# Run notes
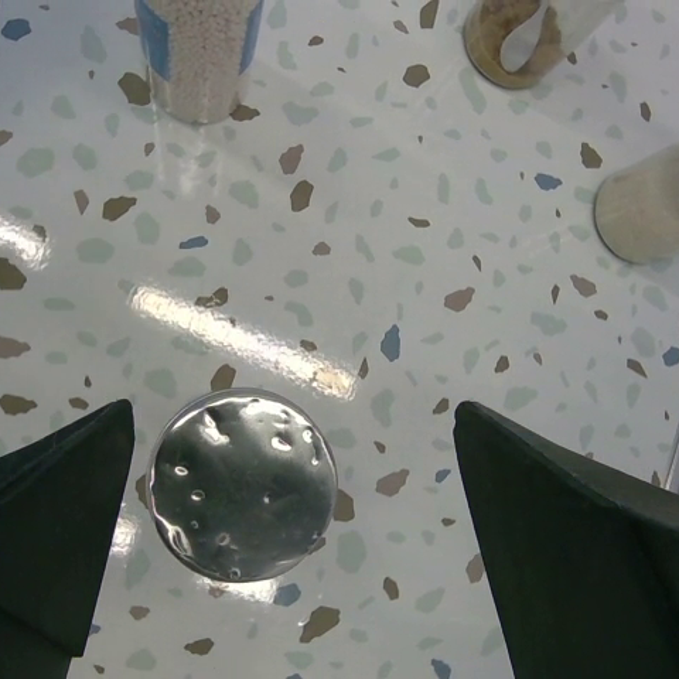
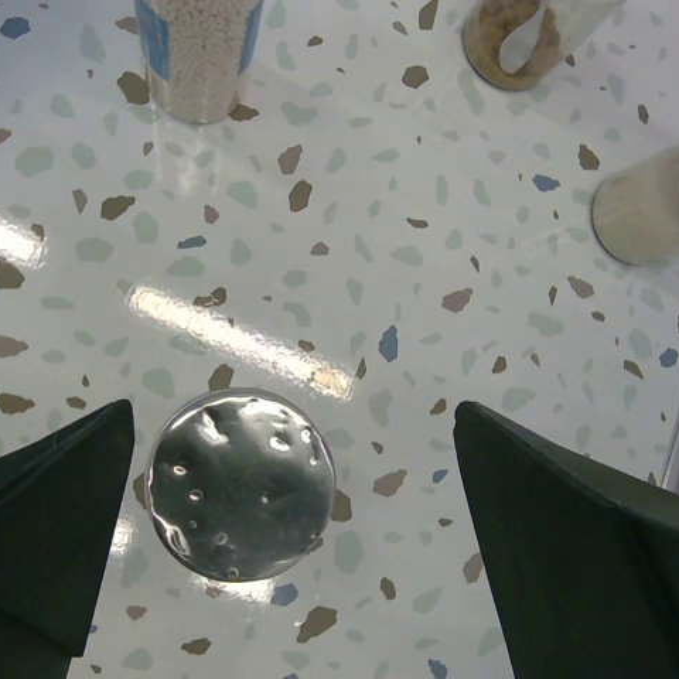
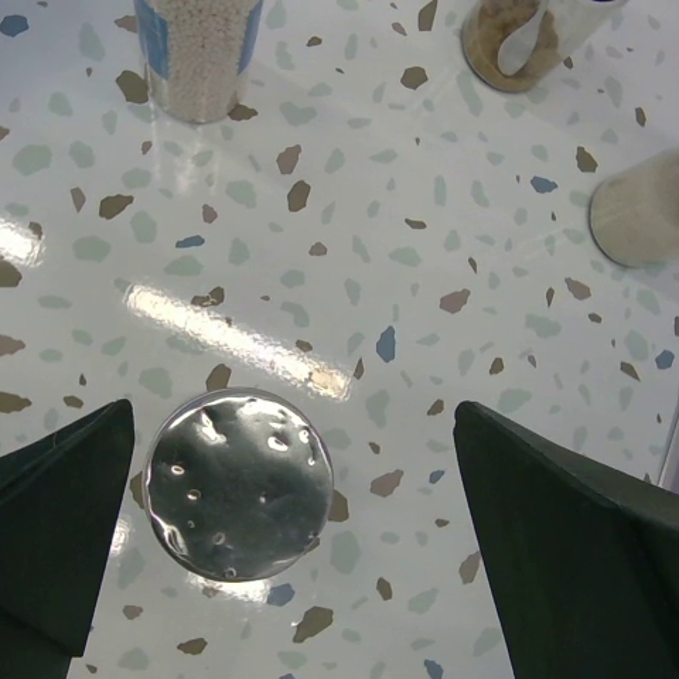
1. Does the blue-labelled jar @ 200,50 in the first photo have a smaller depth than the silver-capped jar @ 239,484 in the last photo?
No
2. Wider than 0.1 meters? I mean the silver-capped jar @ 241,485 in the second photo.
No
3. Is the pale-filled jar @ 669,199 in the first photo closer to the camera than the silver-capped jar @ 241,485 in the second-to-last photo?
No
